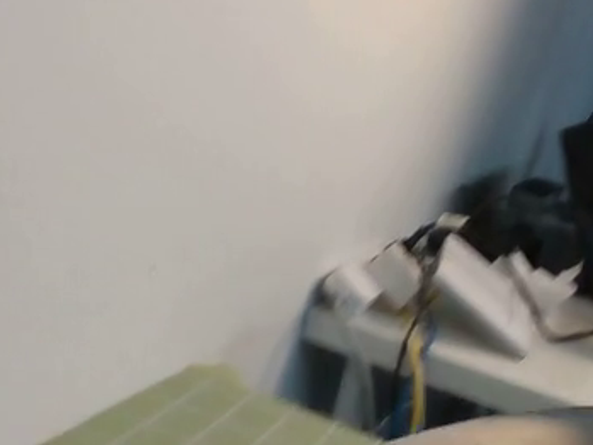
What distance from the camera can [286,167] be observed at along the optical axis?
957 millimetres

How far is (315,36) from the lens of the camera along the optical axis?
0.918 meters

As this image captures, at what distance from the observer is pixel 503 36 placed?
1287 millimetres

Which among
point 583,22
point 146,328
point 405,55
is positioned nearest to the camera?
point 146,328

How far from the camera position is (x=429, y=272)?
1156 millimetres

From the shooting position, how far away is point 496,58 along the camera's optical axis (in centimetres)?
129.7

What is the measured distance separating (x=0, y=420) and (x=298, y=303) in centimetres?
41.4

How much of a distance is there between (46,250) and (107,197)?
6.3 cm

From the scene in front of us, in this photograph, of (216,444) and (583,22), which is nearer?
(216,444)

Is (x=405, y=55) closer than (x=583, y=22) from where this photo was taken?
Yes

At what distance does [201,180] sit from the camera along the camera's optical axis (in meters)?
0.843

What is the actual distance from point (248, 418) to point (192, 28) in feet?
1.234

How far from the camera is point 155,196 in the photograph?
0.797 m

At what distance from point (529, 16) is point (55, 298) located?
82.9cm

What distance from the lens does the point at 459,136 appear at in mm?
1291

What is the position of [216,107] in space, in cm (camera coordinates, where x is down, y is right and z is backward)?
(-9.1, -6.3, -82.6)

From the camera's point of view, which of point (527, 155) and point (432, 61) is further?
point (527, 155)

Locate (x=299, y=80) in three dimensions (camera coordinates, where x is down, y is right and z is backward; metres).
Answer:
(-0.126, 0.003, -0.922)

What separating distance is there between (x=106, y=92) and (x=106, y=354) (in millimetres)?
215

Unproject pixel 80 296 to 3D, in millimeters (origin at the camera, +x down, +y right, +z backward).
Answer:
(54, -155, -756)

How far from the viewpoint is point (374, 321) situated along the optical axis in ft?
3.805

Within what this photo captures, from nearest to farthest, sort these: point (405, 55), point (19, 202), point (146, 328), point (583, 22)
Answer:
point (19, 202) < point (146, 328) < point (405, 55) < point (583, 22)

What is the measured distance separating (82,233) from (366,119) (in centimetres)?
40.8
